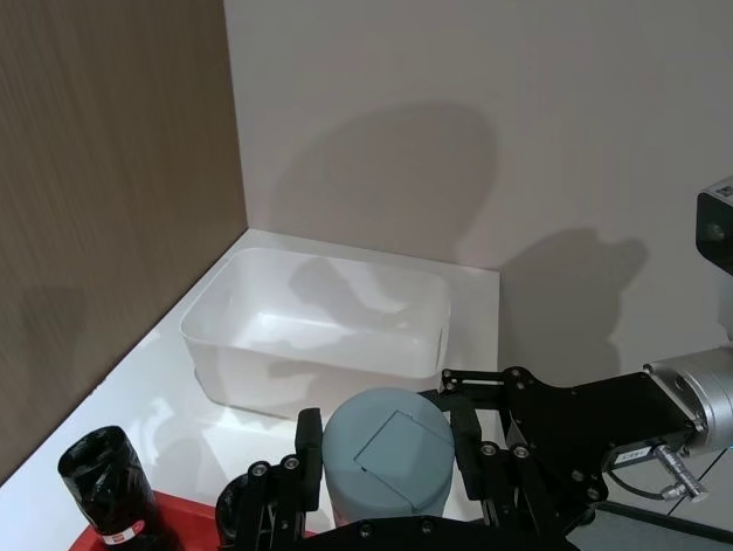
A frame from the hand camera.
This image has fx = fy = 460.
So how far away from us is the surface at x=607, y=352 in this picture? -> I'd say 86.8cm.
Which is at a greater distance from the camera, the surface at x=187, y=146 or the surface at x=110, y=235? -> The surface at x=187, y=146 is deeper.
what's the real distance the surface at x=696, y=236 to the surface at x=28, y=399 -> About 61.5cm.
I'd like the distance from the camera to the surface at x=528, y=531. -> 14.8cm.
Give me the depth of the surface at x=721, y=254. -> It's about 21.8cm away.
Need depth of the surface at x=696, y=236 from the camera. -> I'd estimate 23.2cm.
